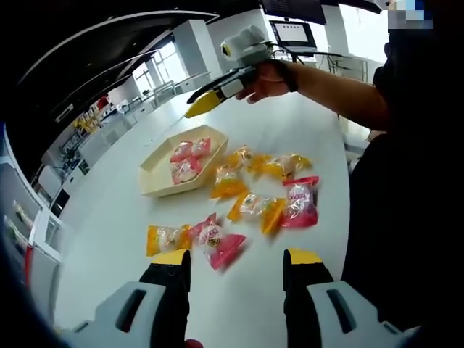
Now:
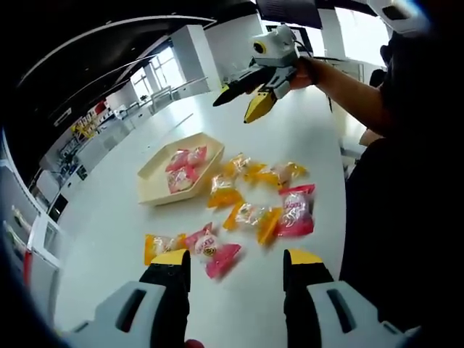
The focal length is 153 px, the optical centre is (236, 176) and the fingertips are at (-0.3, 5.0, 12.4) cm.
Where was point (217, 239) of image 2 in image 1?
[221, 230]
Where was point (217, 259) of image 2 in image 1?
[221, 250]
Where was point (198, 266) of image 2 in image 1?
[201, 258]
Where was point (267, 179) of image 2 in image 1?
[271, 170]
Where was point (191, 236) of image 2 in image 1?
[194, 227]
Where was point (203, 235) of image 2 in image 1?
[207, 226]
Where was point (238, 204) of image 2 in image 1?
[242, 195]
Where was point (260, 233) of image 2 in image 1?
[264, 224]
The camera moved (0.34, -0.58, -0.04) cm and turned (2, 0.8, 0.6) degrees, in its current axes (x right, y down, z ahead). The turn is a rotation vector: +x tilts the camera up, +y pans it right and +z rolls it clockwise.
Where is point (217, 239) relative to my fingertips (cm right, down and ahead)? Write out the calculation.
Same point in image 1: (221, 230)
Lens distortion: small
With the camera's turn undone = (221, 230) rotated by (-2, -0.8, -0.6) degrees = (219, 236)
Shift in y = 236 - 239 = -3 px, too small to triangulate
Estimated depth ~ 16.7 cm
Right of the camera ~ -2.3 cm
Down from the camera ~ 7.3 cm
From the fingertips = (right, down, depth) - fingertips = (-2.3, 7.3, 16.7) - (-0.3, 5.0, 12.4) = (-2.0, 2.3, 4.3) cm
Would the fingertips close on that exact spot? no
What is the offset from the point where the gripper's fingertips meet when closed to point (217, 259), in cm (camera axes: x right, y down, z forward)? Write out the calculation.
Same point in image 1: (221, 250)
Lens distortion: too large to triangulate
Estimated depth ~ 14.8 cm
Right of the camera ~ -2.1 cm
Down from the camera ~ 9.0 cm
From the fingertips = (right, down, depth) - fingertips = (-2.1, 9.0, 14.8) - (-0.3, 5.0, 12.4) = (-1.8, 4.0, 2.4) cm
Would the fingertips close on that exact spot? no
